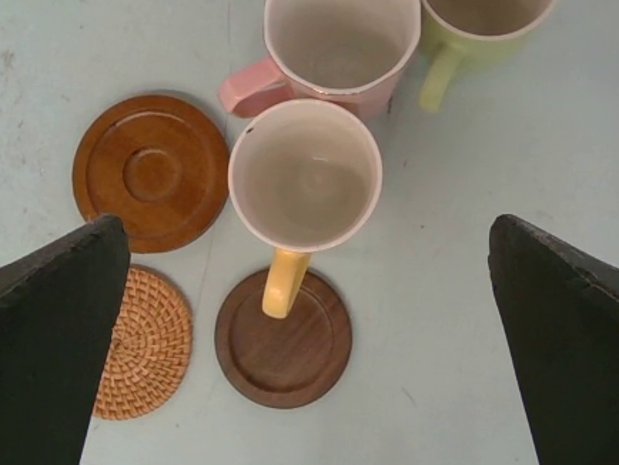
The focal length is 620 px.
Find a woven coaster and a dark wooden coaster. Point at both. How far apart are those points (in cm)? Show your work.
Woven coaster: pixel (144, 338), depth ≈ 40.6 cm
Dark wooden coaster: pixel (284, 337), depth ≈ 40.0 cm
Difference in the image plane ≈ 9.3 cm
Depth difference = 40.6 - 40.0 = 0.6 cm
Total distance = √(difference in the image plane² + depth difference²) = √(9.3² + 0.6²) = 9.3 cm
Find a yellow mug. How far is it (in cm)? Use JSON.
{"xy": [303, 176], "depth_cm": 40.9}
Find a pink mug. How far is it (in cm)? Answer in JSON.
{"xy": [340, 27], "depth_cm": 37.6}
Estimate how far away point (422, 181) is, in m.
0.417
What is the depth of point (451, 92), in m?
0.426
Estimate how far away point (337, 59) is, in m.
0.400
